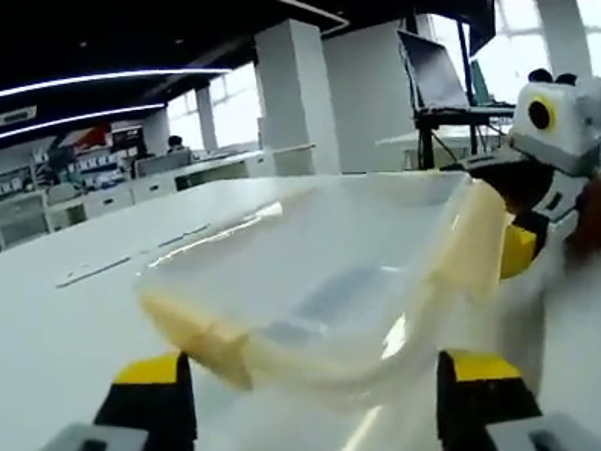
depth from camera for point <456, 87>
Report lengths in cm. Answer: Point <456, 87> sits about 88.9 centimeters away.
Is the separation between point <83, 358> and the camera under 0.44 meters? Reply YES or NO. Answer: YES
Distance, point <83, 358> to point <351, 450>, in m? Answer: approx 0.208 meters
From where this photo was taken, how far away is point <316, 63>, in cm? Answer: That's 427.5 centimeters.
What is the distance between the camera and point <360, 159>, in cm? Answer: Somewhere near 521.8 centimeters.
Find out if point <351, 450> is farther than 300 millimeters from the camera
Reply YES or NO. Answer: NO
